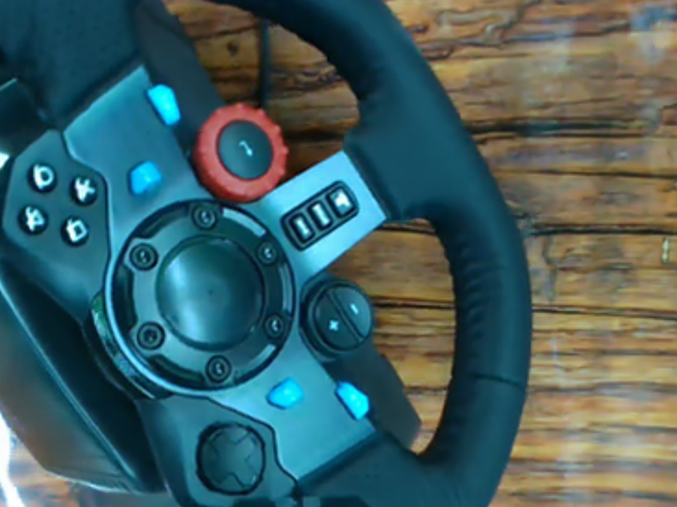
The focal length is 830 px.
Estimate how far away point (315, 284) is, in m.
0.331
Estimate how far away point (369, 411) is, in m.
0.331
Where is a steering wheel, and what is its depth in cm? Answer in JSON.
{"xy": [24, 15], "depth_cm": 27.3}
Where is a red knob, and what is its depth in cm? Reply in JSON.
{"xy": [243, 150], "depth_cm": 30.9}
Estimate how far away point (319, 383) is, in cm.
32.3
